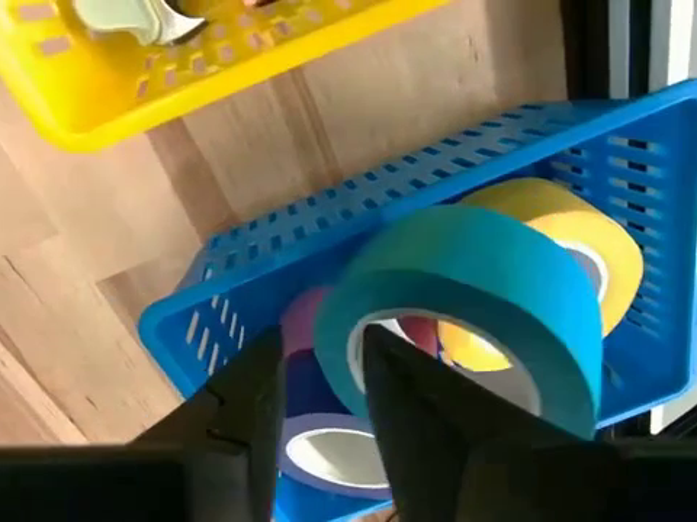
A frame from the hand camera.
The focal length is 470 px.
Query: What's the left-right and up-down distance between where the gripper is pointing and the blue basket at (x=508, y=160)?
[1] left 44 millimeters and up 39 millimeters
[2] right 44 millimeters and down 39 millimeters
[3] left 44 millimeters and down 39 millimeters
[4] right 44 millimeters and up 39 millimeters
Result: 4
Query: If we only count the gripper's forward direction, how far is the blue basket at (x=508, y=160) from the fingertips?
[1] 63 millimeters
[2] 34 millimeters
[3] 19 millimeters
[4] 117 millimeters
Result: 3
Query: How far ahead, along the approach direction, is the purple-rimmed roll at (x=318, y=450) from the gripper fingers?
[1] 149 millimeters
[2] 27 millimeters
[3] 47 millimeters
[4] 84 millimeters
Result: 2
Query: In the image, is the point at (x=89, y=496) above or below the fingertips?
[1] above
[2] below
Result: 2
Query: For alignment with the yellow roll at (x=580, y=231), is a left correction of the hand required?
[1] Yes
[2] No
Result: 2
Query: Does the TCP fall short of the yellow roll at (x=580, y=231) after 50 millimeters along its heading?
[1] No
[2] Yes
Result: 1
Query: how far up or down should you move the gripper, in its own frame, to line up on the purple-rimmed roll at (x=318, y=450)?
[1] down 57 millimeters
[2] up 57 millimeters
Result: 1
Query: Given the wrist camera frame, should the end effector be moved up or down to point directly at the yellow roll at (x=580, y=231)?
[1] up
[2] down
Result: 1
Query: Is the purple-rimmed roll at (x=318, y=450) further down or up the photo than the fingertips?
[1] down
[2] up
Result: 1
